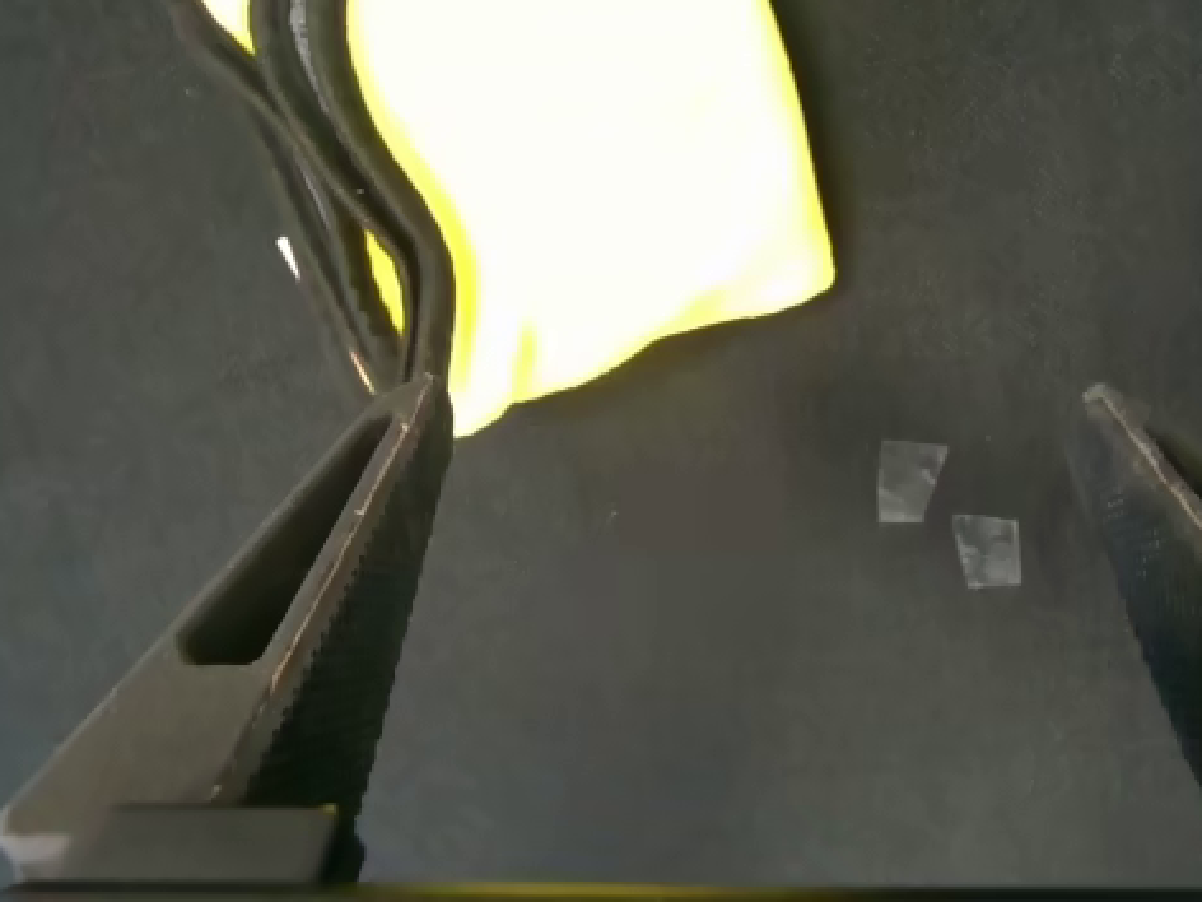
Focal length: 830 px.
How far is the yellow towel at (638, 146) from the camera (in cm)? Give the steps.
True size ≈ 9.9 cm
Edge pixels: (428, 205), (798, 102)
Size in pixels = √((798 − 428)² + (205 − 102)²) = 384 px
Distance from the camera = focal length × true size ÷ size in pixels = 830 × 9.9 ÷ 384 = 21.4 cm
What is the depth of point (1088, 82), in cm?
23.1
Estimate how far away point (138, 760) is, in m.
0.07
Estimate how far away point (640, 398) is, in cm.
27.4
